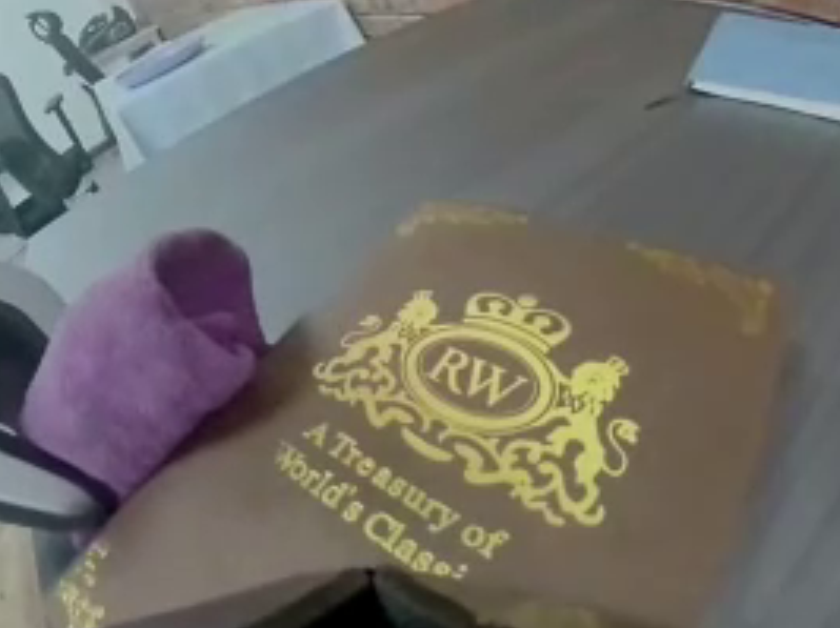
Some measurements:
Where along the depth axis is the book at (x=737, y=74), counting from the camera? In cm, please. Approximately 28.8 cm
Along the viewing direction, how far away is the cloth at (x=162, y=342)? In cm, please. Approximately 13.0 cm
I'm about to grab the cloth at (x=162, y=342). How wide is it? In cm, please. Approximately 5.2 cm
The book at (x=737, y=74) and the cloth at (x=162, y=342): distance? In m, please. Approximately 0.433 m
